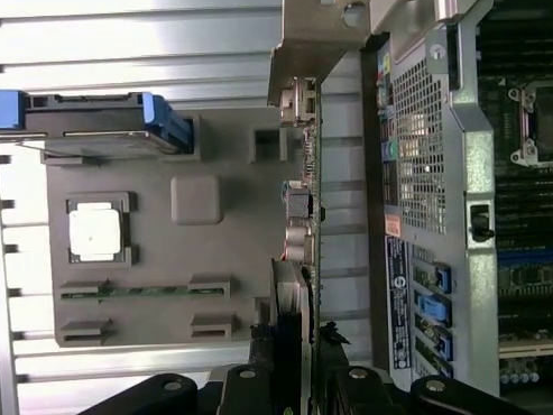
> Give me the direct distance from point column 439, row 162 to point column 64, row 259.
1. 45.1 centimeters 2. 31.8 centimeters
2
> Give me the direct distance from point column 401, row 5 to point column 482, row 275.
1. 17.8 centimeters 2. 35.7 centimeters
1
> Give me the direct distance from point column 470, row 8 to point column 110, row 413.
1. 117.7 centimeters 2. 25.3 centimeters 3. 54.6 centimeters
2
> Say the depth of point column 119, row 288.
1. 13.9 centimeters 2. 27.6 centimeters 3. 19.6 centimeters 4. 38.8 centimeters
4
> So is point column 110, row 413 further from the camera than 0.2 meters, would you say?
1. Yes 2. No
2
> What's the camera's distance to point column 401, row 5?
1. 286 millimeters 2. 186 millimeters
1
